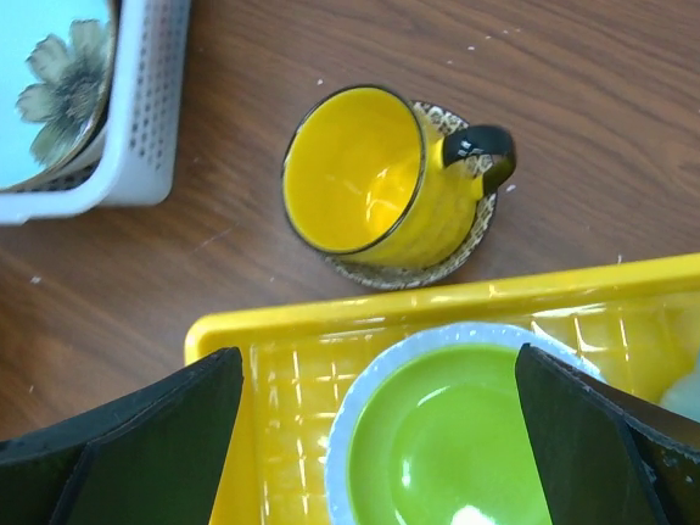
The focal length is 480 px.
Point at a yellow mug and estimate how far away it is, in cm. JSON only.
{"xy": [379, 193], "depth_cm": 30.3}
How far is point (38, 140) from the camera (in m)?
0.32
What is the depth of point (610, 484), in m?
0.09
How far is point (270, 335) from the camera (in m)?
0.31
